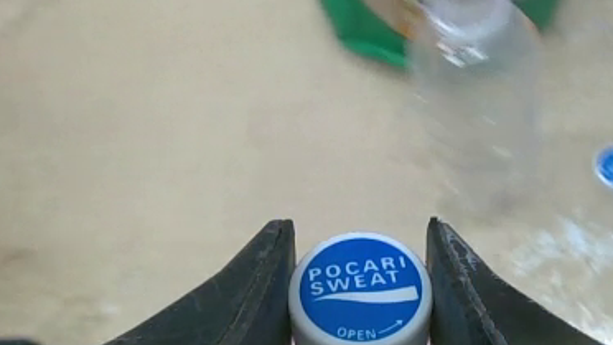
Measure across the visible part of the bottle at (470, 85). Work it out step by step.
True size ≈ 5.6 cm
Edges: (414, 85), (534, 85)
Size in pixels = 534 − 414 = 120 px
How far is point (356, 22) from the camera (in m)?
0.46
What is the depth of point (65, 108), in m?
0.54
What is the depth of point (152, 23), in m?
0.56
